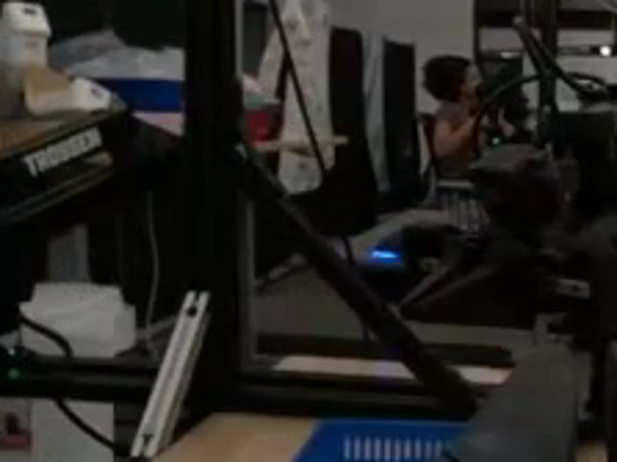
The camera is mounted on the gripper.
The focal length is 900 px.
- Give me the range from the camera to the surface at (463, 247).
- Maybe 60.6 centimeters.
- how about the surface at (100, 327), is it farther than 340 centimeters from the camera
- no
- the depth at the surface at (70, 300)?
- It's roughly 227.2 centimeters from the lens.
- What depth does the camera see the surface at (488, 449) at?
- The camera is 7.5 centimeters from the surface at (488, 449).
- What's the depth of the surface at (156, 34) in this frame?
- Around 335.5 centimeters.
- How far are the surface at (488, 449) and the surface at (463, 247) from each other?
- Best guess: 53.9 centimeters.
